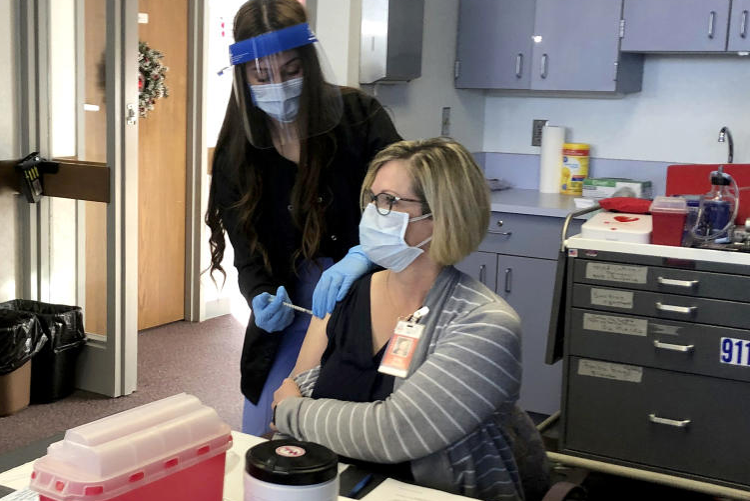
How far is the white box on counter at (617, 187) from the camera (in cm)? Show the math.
Endpoints: (582, 188), (652, 188)
Real size ≈ 29.7 cm
Size in pixels = 652 - 582 = 70 px
Focal length ≈ 990 px
Depth = focal length · real size / size in pixels = 990 · 29.7 / 70 = 420.0 cm
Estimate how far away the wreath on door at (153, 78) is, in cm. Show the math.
Endpoints: (143, 41), (145, 116)
Real size ≈ 36.1 cm
Size in pixels = √((145 - 143)² + (116 - 41)²) = 75 px
Depth = focal length · real size / size in pixels = 990 · 36.1 / 75 = 476.5 cm
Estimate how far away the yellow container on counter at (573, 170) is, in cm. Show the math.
Endpoints: (576, 143), (573, 196)
Real size ≈ 23.7 cm
Size in pixels = √((576 - 573)² + (196 - 143)²) = 53 px
Depth = focal length · real size / size in pixels = 990 · 23.7 / 53 = 442.7 cm
